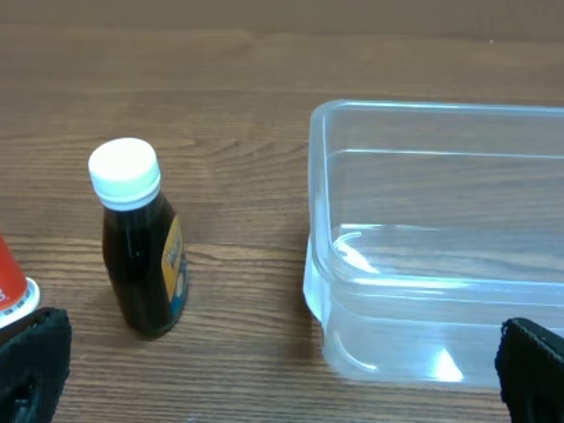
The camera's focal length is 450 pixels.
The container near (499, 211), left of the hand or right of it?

right

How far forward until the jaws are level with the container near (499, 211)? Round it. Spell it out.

twenty centimetres

